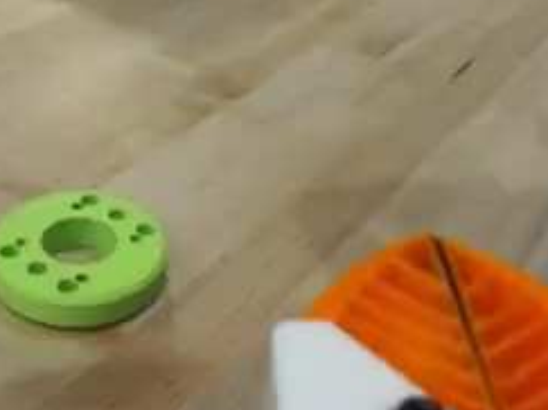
**Question:** What's the distance from my viewpoint to the spot at (59, 50) (millimetres)? Digits only.
**Answer:** 610

**Question:** Tell me: the spot at (506, 48) or the spot at (125, 120), which is nearer the camera?
**Answer:** spot at (125, 120)

**Question:** closest to cam between the spot at (82, 34) and the spot at (156, 372)?
**Answer:** spot at (156, 372)

**Question:** What is the distance between the camera and the spot at (55, 131) (millimetres)? Digits only.
**Answer:** 522

